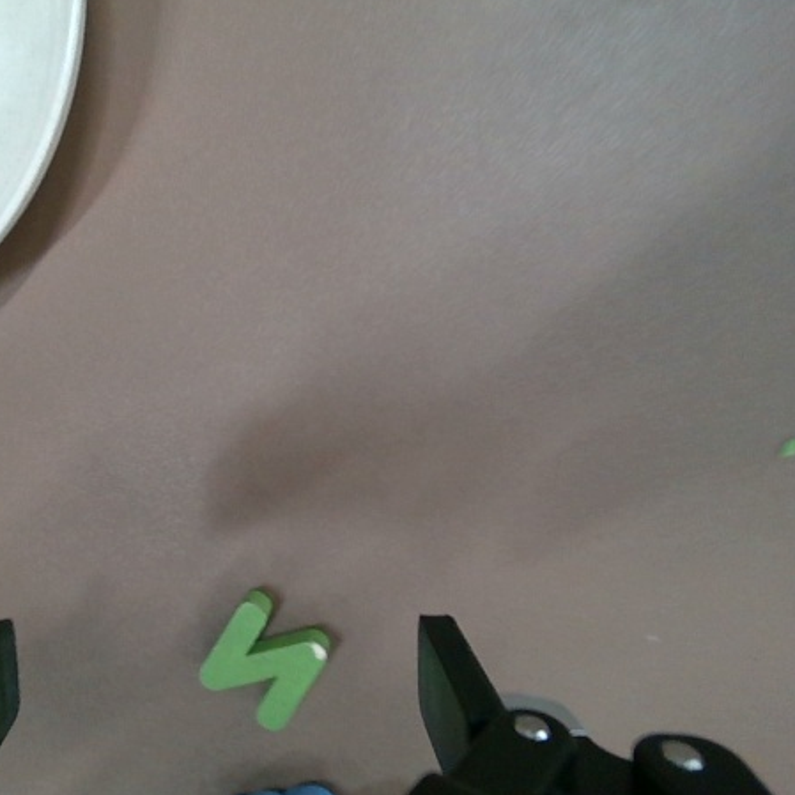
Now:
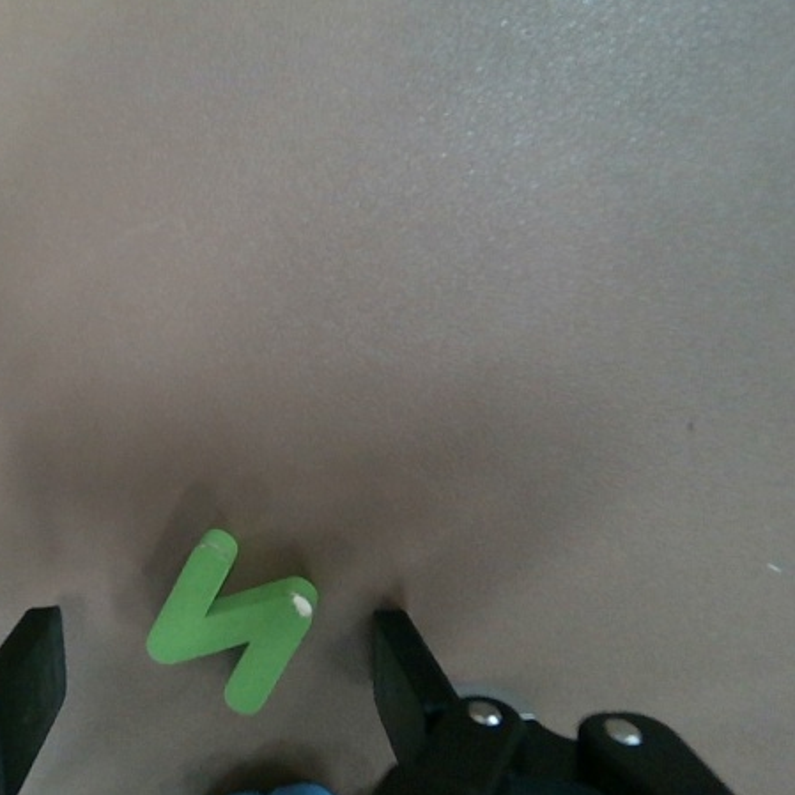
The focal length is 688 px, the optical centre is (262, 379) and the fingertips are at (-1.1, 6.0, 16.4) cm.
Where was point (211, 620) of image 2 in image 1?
[250, 658]
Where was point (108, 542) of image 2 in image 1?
[174, 597]
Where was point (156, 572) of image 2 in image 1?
[211, 621]
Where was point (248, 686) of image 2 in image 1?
[275, 709]
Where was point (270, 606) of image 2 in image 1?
[294, 650]
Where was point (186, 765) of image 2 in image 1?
[221, 769]
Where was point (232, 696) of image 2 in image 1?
[262, 716]
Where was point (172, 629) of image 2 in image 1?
[220, 664]
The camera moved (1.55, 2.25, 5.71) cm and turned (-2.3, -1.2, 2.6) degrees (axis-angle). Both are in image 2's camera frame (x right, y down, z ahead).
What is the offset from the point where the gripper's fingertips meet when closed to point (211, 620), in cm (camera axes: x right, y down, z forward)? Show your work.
Match in image 1: (250, 658)
Lens distortion: small
Corrected for the turn = (250, 658) rotated by (2.3, 1.2, -2.6) degrees = (276, 626)
Shift in x = 276 - 211 = 65 px
Pixels from centre = 276 - 262 = 14 px
Depth = (focal length * move right - pixels from centre * move ahead) / shift = (688 * 1.55 - 14 * 5.71) / 65 = (1066.4 - 79.94) / 65 = 986.46 / 65 = 15.2 cm
Right of the camera = (x - centre x) * depth / focal length = (211 - 262) * 15.2 / 688 = -1.1 cm
Down from the camera = (y - centre y) * depth / focal length = (620 - 379) * 15.2 / 688 = 5.3 cm
From the fingertips = (right, down, depth) - fingertips = (-1.1, 5.3, 15.2) - (-1.1, 6.0, 16.4) = (0.0, -0.7, -1.2) cm
Would closing now pinch that exact spot? yes
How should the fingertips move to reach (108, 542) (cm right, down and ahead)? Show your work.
Match in image 1: (174, 597)
Lens distortion: small
Corrected for the turn = (174, 597) rotated by (2.3, 1.2, -2.6) degrees = (199, 570)
Shift in x = 199 - 108 = 91 px
Pixels from centre = 199 - 262 = -63 px
Depth = (focal length * move right - pixels from centre * move ahead) / shift = (688 * 1.55 - (-63) * 5.71) / 91 = (1066.4 - (-359.73)) / 91 = 1426.13 / 91 = 15.7 cm
Right of the camera = (x - centre x) * depth / focal length = (108 - 262) * 15.7 / 688 = -3.5 cm
Down from the camera = (y - centre y) * depth / focal length = (542 - 379) * 15.7 / 688 = 3.7 cm
From the fingertips = (right, down, depth) - fingertips = (-3.5, 3.7, 15.7) - (-1.1, 6.0, 16.4) = (-2.4, -2.3, -0.7) cm
Would closing now pinch that exact spot? no
